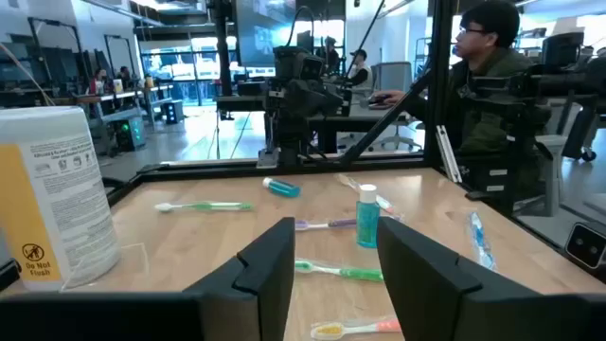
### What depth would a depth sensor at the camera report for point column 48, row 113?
34.6 cm

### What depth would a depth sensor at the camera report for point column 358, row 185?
66.8 cm

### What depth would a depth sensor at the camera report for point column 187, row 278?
38.6 cm

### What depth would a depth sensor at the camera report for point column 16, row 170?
32.0 cm

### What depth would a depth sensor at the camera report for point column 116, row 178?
68.3 cm

